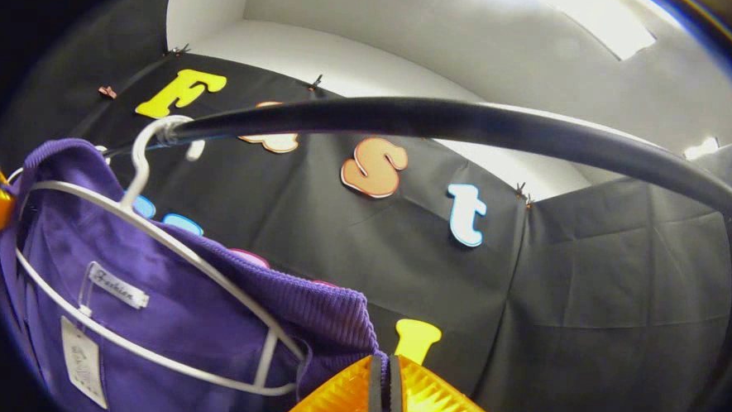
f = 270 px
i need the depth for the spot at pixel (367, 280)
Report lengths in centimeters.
65.5 centimeters
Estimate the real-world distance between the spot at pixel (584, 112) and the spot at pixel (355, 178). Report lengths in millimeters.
1759 millimeters
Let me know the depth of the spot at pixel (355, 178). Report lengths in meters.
0.806 meters
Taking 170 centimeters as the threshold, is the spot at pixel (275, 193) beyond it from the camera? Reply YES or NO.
NO
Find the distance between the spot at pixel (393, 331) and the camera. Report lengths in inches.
23.8 inches
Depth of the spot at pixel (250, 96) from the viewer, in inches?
31.4 inches
